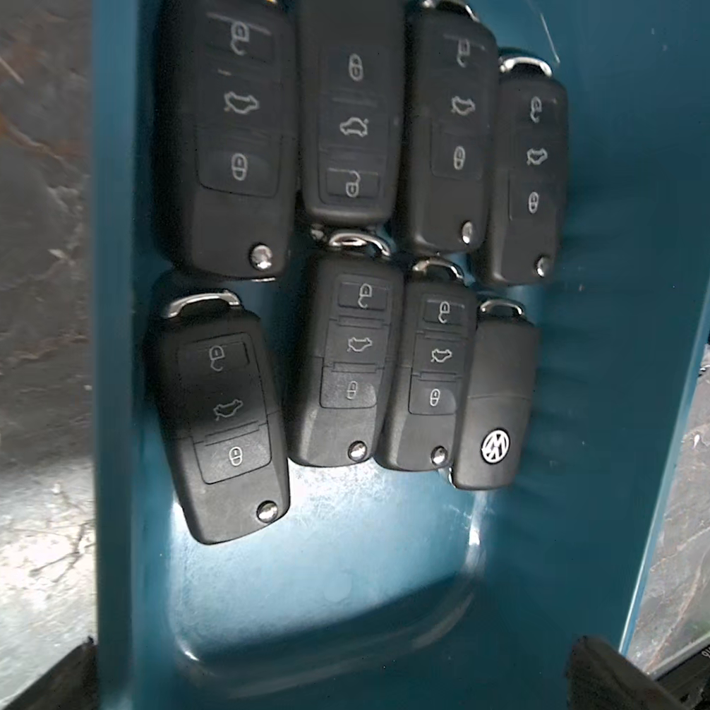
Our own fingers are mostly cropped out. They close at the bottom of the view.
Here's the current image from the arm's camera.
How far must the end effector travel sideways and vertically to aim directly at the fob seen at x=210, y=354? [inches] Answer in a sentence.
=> Shift it 1.4 inches left and 1.7 inches up.
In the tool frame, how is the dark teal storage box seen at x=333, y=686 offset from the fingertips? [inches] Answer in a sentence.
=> You'd move 0.1 inches left, 3.4 inches down and 2.2 inches forward.
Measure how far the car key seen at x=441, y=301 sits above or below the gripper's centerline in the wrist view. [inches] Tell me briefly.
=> Should be 1.8 inches up.
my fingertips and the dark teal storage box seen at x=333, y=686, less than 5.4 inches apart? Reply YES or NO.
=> YES
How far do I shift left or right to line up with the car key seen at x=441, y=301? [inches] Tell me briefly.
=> Roughly 1.3 inches right.
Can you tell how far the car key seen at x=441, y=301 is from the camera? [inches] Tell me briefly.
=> 6.2 inches, roughly.
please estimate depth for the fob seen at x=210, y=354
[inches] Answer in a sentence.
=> I'd say 5.0 inches.
